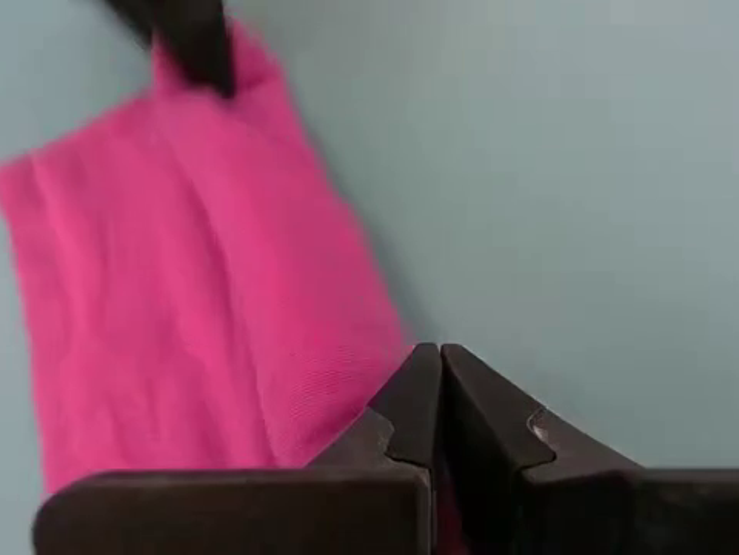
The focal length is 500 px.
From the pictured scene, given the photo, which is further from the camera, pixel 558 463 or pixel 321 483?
pixel 558 463

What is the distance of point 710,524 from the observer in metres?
0.035

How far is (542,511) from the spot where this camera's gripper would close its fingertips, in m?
0.059

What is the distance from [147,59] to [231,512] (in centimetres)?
28.1

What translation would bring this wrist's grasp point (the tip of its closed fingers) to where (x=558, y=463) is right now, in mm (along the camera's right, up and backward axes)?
(7, -2, 51)

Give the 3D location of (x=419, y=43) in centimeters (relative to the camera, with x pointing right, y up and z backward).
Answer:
(2.4, 11.0, -23.4)

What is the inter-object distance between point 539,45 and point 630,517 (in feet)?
0.756

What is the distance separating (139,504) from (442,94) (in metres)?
0.220

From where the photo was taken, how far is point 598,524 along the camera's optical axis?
0.039 m

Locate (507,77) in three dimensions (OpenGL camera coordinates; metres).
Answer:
(0.062, 0.090, -0.222)

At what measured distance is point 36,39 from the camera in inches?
11.17

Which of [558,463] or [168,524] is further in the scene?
[558,463]

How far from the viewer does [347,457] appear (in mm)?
61

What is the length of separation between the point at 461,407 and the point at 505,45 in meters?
0.198

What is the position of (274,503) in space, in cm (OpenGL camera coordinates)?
(-0.7, -1.6, -3.6)

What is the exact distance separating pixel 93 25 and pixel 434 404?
29.8 cm

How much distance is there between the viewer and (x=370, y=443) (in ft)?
0.210

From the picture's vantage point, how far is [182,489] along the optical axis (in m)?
0.036

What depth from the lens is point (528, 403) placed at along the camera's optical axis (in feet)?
0.247

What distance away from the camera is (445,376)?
0.294ft

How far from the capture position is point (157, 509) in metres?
0.037
